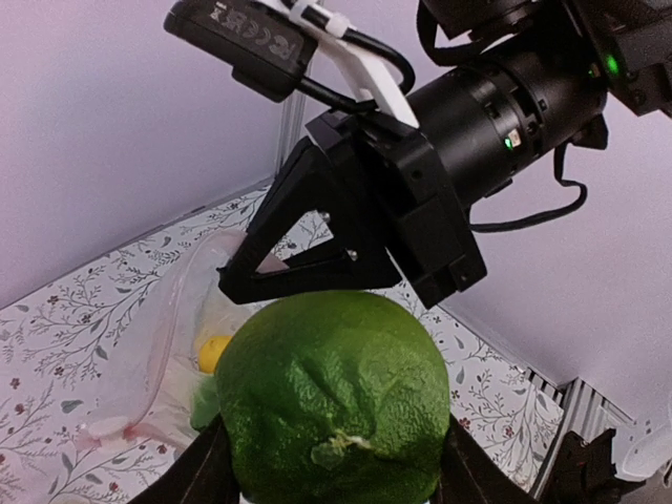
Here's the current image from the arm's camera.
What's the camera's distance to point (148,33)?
The depth is 0.38 meters.
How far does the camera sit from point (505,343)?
0.57 meters, roughly.
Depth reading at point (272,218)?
Estimated at 0.14 meters.
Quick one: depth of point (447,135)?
Roughly 0.13 meters from the viewpoint.
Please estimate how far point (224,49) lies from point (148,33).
0.41 meters or so.
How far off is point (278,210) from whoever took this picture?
0.14 meters from the camera.
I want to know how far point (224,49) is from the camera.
0.10 meters, roughly.
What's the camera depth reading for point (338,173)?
Approximately 0.13 meters.
